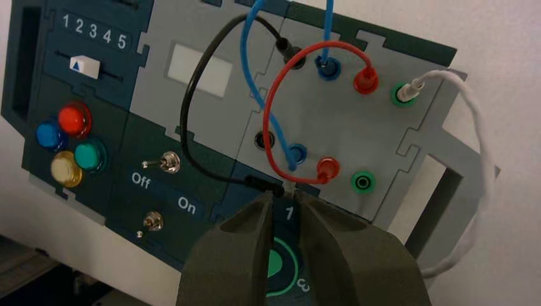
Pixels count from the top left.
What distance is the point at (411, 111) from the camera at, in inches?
6.0 in.

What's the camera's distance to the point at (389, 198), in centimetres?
16.3 cm.

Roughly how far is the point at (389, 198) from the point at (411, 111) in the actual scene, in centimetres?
5.3 cm.

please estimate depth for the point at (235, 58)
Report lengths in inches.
7.1 in.

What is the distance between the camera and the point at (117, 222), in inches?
9.2 in.

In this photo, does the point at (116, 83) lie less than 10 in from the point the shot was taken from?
Yes.

